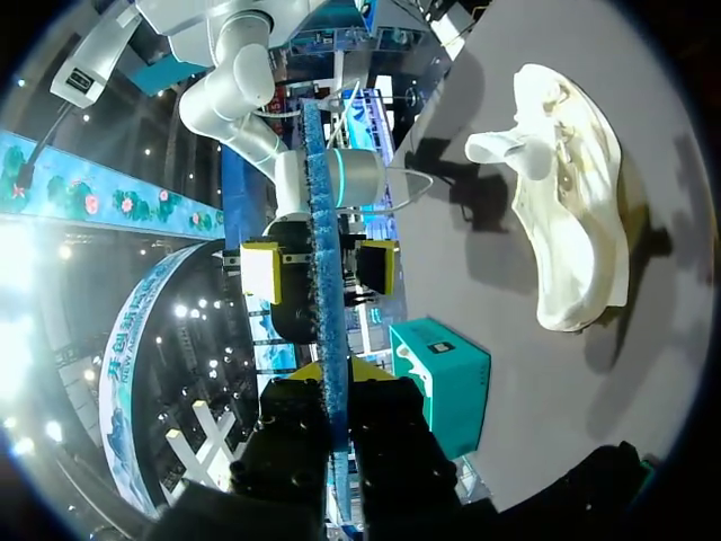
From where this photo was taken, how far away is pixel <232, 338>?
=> Approx. 563 centimeters
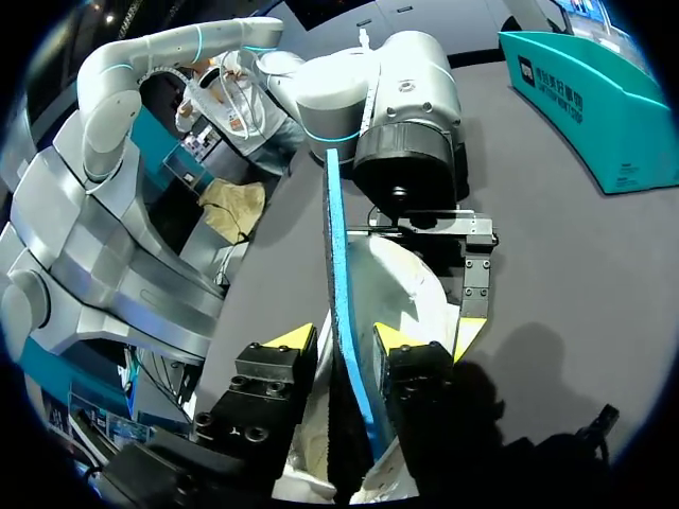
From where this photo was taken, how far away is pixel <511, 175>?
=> Approx. 22 centimeters
